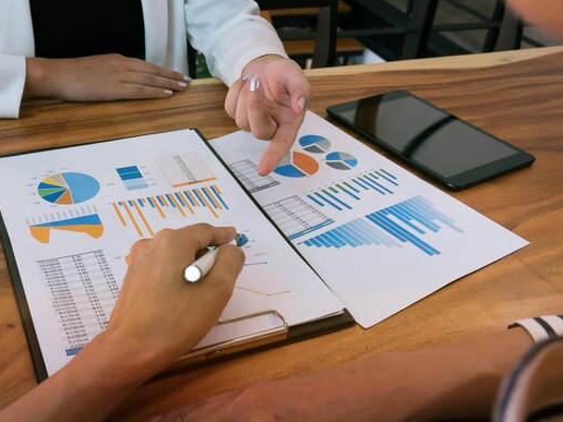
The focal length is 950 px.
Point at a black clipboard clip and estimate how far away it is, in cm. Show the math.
Position in the image: (237, 341)
Opposite edges: (167, 369), (286, 322)
Apparent size = √((286 − 167)² + (369 − 322)²) = 128 px
Real size ≈ 9.0 cm
Distance = focal length × real size / apparent size = 950 × 9.0 / 128 = 66.8 cm
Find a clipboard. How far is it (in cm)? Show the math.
Position in the image: (198, 354)
Opposite edges: (1, 237), (348, 325)
Apparent size = √((348 − 1)² + (325 − 237)²) = 358 px
Real size ≈ 25.6 cm
Distance = focal length × real size / apparent size = 950 × 25.6 / 358 = 67.9 cm
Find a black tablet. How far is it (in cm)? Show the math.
Position in the image: (430, 139)
Opposite edges: (330, 106), (528, 165)
Apparent size = √((528 − 330)² + (165 − 106)²) = 207 px
Real size ≈ 20.7 cm
Distance = focal length × real size / apparent size = 950 × 20.7 / 207 = 95.0 cm
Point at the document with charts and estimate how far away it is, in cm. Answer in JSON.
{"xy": [123, 208], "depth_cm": 79.2}
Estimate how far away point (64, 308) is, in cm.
68.7
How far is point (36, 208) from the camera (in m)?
0.785
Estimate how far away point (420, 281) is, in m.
0.746
